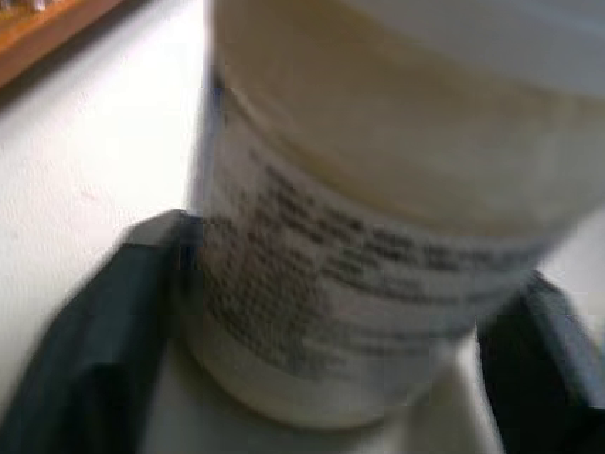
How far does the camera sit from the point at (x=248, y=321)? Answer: 7.7 centimetres
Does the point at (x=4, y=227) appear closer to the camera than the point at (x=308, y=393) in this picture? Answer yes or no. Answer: No
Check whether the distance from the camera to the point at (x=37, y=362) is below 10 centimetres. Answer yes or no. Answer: Yes
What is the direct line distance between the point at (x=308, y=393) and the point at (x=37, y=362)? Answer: 3.7 centimetres
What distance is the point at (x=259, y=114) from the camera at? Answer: 6.0 centimetres
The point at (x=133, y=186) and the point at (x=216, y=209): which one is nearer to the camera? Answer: The point at (x=216, y=209)
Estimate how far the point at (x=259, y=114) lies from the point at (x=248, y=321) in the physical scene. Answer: 3.0 centimetres
